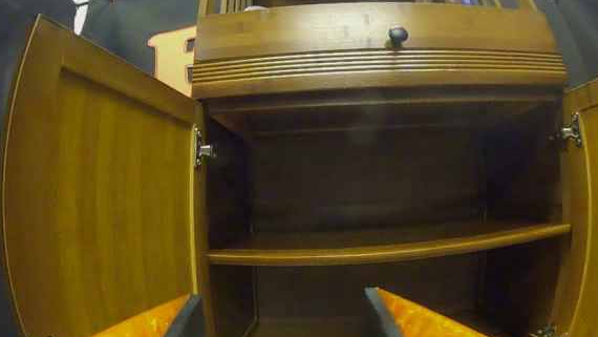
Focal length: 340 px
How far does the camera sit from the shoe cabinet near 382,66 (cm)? 43.1 centimetres
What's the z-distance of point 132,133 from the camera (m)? 0.296 metres
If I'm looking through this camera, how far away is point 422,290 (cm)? 76.7 centimetres
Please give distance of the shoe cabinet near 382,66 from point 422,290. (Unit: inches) 25.3 inches
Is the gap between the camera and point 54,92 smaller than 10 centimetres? No
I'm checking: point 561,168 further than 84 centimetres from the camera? No
